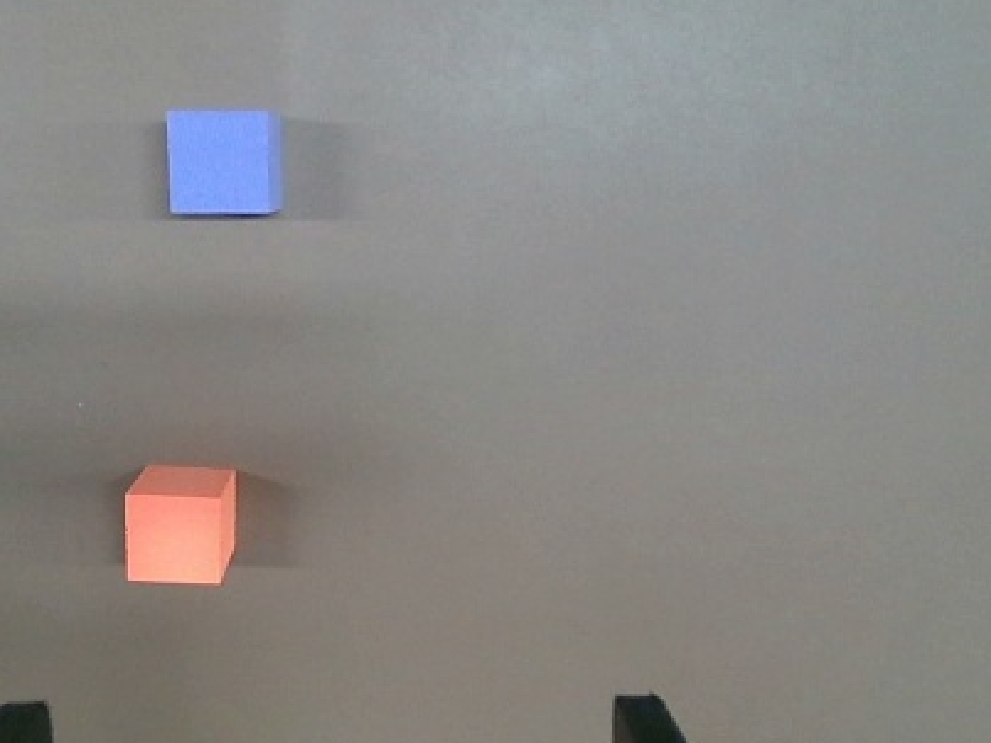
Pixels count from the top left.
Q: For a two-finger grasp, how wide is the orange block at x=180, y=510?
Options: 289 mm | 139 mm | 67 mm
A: 67 mm
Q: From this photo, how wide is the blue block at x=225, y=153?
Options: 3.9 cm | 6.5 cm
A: 6.5 cm
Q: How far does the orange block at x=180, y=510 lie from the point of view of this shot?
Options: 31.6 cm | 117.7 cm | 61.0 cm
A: 61.0 cm
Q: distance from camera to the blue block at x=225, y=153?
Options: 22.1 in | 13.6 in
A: 22.1 in
